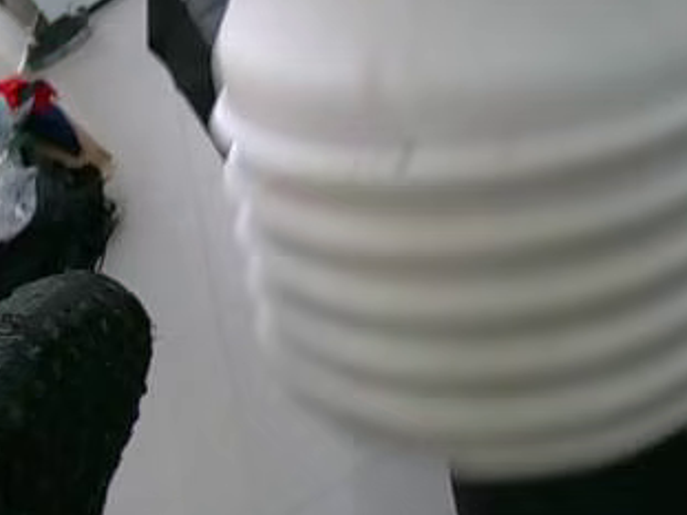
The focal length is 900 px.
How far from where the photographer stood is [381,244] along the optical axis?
0.06 meters

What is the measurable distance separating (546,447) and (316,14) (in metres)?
0.04

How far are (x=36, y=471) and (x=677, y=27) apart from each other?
5.8cm

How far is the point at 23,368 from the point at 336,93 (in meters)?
0.04

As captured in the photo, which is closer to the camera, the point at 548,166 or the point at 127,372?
the point at 548,166

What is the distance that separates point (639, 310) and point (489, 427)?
14 millimetres

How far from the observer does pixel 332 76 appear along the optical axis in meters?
0.06

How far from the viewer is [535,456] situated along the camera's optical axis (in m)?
0.07

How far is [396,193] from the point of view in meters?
0.06

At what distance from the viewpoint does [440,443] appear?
7.1cm

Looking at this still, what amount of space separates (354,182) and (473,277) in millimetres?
11

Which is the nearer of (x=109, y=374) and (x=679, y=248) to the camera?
(x=679, y=248)

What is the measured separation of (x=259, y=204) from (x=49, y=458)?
0.03 meters

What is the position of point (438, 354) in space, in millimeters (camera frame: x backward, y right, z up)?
(-67, 7, -7)

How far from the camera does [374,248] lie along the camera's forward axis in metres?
0.06

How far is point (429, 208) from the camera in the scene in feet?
0.20

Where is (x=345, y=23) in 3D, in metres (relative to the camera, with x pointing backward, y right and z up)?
(-0.062, 0.000, 0.016)

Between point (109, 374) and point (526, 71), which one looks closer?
point (526, 71)

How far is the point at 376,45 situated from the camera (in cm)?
6.1

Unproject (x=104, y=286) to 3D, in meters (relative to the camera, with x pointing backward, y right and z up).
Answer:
(-0.095, -0.025, -0.003)

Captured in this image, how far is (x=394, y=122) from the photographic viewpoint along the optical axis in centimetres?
6.1
